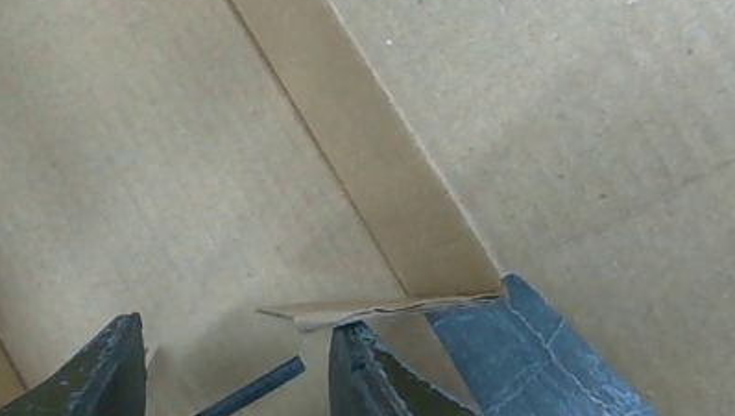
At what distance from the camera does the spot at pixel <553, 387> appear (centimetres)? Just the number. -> 19.4
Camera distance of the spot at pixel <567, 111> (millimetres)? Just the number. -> 126
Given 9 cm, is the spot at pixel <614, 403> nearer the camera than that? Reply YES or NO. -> NO
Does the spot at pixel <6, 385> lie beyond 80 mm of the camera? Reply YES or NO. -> YES
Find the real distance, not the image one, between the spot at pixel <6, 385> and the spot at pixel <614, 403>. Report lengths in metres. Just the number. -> 0.141
